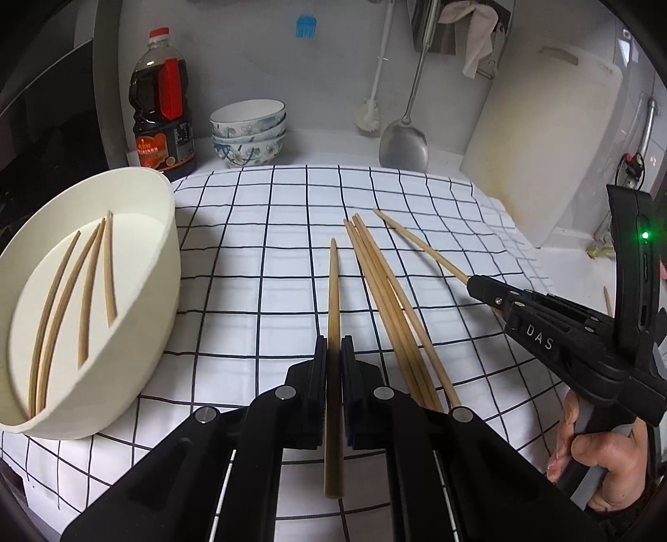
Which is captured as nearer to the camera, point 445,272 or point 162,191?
point 162,191

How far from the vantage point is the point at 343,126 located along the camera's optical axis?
0.420 m

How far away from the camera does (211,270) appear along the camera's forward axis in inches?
8.76

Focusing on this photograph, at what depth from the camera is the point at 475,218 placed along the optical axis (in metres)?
0.362

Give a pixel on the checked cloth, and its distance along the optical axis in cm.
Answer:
(258, 258), 24.1 cm

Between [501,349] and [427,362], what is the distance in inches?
3.49

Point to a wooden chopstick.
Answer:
[334, 287]

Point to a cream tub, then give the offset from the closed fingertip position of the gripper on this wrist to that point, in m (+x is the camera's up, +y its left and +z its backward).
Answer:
(137,200), offset (0.123, 0.219, -0.084)

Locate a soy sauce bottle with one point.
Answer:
(162, 104)

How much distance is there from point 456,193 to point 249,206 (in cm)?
32.4

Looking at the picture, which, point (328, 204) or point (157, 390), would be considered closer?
point (157, 390)

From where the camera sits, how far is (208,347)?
0.173 metres

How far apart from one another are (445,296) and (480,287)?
2.51 inches

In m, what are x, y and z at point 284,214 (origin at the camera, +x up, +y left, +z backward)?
(0.076, 0.059, -0.292)

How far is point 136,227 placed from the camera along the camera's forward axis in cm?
21.4

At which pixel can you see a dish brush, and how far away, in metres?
(369, 116), 0.395 metres

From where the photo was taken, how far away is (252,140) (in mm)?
302

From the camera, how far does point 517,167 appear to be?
0.351 meters

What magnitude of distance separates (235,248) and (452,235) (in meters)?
0.268

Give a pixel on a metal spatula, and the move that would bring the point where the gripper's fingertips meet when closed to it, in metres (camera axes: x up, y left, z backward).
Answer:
(404, 145), offset (0.255, -0.116, -0.240)

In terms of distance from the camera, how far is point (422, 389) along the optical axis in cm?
17.2

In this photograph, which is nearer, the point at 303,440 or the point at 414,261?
the point at 303,440

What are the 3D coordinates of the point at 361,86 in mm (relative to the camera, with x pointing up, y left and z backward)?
(343, -49, -359)
